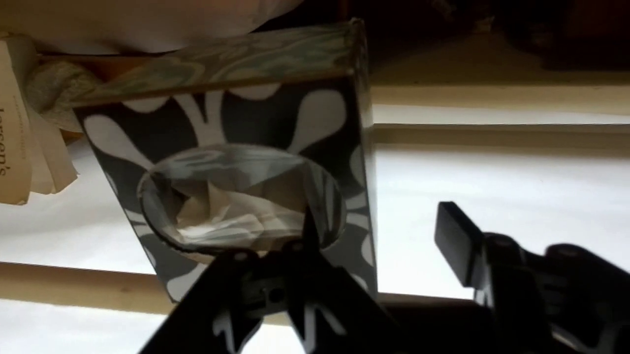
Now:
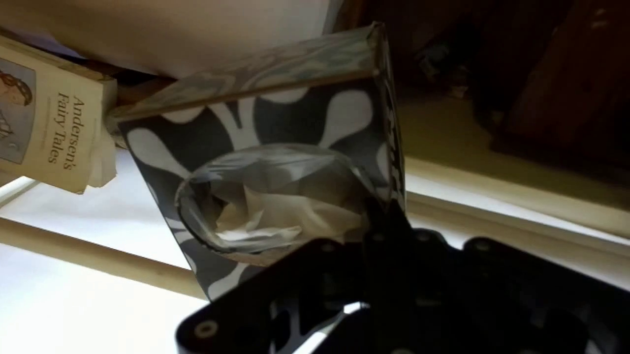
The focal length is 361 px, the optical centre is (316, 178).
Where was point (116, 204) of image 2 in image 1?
[76, 210]
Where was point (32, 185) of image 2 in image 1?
out of view
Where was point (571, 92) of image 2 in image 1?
out of view
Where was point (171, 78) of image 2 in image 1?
[136, 52]
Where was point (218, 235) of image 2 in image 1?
moved
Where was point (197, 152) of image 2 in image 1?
moved
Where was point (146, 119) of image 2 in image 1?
moved
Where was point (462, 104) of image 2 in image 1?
[492, 37]
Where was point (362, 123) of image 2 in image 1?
moved
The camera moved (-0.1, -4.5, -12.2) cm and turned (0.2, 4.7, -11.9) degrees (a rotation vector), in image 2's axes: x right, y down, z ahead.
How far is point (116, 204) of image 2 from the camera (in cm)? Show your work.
In image 1: (76, 210)
Lens distortion: small
Corrected for the turn = (76, 210) rotated by (-0.2, -4.7, 11.9) degrees = (29, 157)
Disparity in x = 29 − 116 = -87 px
Pixels from centre = 29 − 316 = -287 px
Depth = (focal length × move right − pixels from centre × move ahead) ÷ disparity = (361 × (-0.1) − (-287) × (-12.2)) ÷ (-87) = (-36.1 − 3501.4) ÷ (-87) = -3537.5 ÷ (-87) = 40.7 cm
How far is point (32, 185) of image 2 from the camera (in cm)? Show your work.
In image 1: out of view, so can't triangulate
Depth by eye ≈ 40.5 cm
